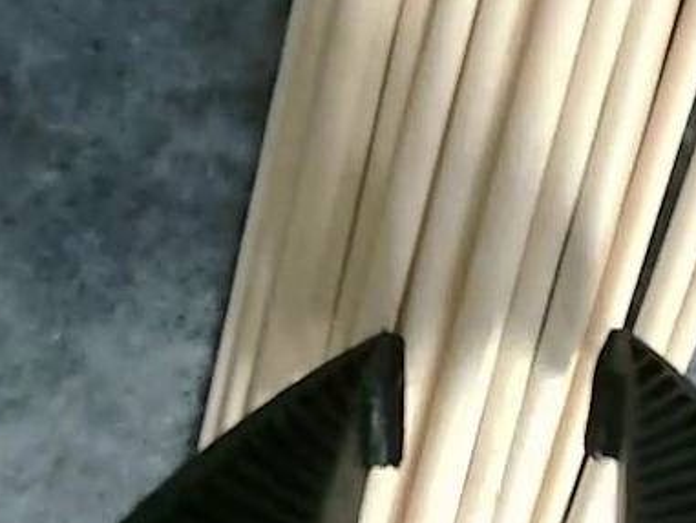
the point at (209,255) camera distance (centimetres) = 13
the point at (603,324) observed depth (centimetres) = 13
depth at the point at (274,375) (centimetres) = 14
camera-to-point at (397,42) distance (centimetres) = 12
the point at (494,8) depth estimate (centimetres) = 12
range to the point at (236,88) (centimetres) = 13
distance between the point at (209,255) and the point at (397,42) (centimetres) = 4
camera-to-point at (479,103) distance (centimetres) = 12
